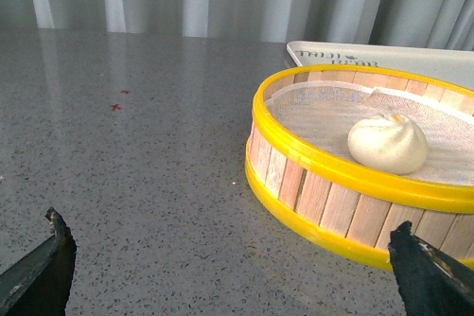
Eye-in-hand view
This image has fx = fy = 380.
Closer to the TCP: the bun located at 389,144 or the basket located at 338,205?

The basket is the closer one.

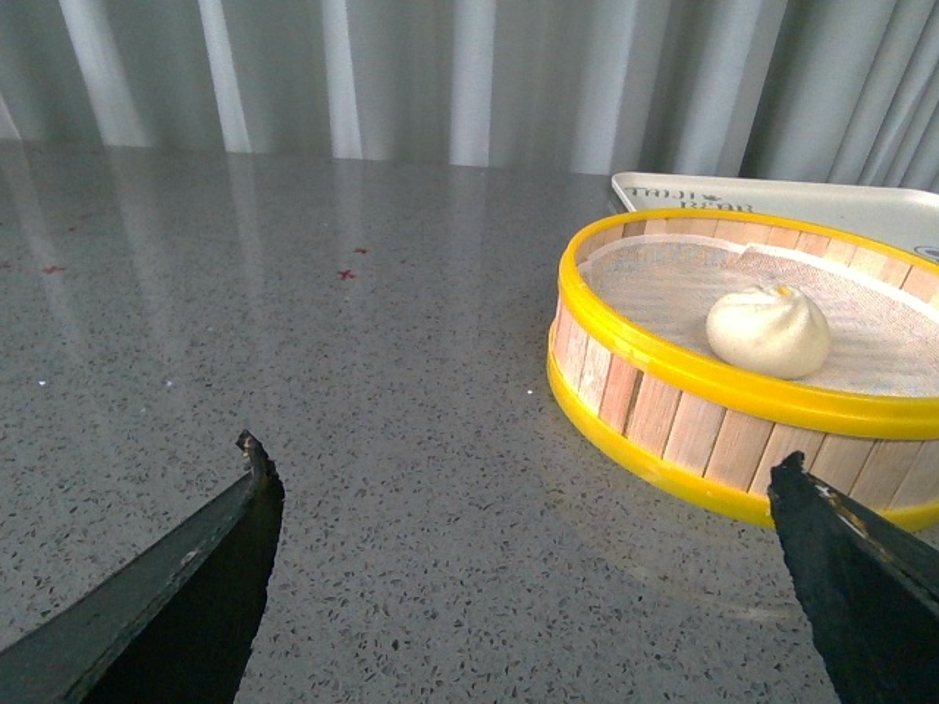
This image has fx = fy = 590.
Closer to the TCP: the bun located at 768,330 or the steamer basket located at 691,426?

The steamer basket is the closer one.

